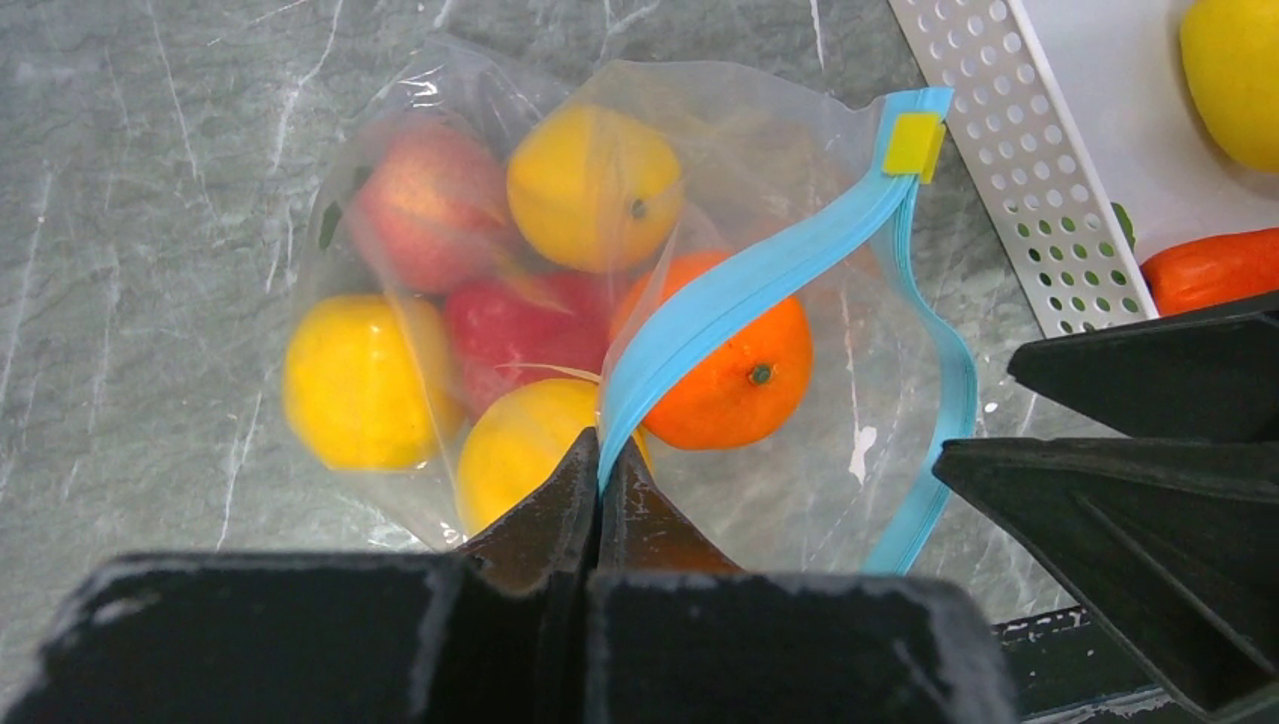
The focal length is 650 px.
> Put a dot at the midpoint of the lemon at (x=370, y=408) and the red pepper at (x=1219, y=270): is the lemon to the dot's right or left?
left
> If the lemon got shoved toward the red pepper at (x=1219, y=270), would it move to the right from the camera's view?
yes
